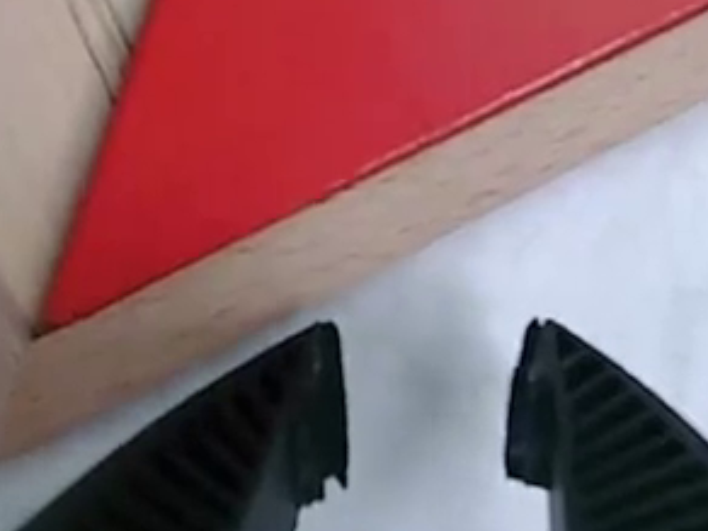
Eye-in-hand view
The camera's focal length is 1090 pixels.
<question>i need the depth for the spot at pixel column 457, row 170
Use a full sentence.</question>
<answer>The camera sees the spot at pixel column 457, row 170 at a depth of 12.0 cm.</answer>
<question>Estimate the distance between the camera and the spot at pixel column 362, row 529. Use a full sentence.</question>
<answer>Relative to the camera, the spot at pixel column 362, row 529 sits at a depth of 13.0 cm.</answer>
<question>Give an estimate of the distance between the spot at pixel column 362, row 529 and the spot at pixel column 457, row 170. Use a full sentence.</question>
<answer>The 3D distance between the spot at pixel column 362, row 529 and the spot at pixel column 457, row 170 comes to 4.4 cm.</answer>
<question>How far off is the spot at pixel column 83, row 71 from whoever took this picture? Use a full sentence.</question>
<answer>From the viewpoint of this photo, the spot at pixel column 83, row 71 is 12.3 cm away.</answer>
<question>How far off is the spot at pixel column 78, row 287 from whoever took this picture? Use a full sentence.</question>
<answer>From where the picture was taken, the spot at pixel column 78, row 287 is about 12.0 cm away.</answer>
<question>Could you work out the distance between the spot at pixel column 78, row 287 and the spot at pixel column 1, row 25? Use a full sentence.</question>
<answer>The straight-line distance between the spot at pixel column 78, row 287 and the spot at pixel column 1, row 25 is 3.0 cm.</answer>
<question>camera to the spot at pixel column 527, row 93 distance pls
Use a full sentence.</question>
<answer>The range from the camera to the spot at pixel column 527, row 93 is 12.0 cm.</answer>
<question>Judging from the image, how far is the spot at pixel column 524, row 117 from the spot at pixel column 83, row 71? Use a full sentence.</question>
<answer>As the crow flies, the spot at pixel column 524, row 117 to the spot at pixel column 83, row 71 is 4.9 cm.</answer>
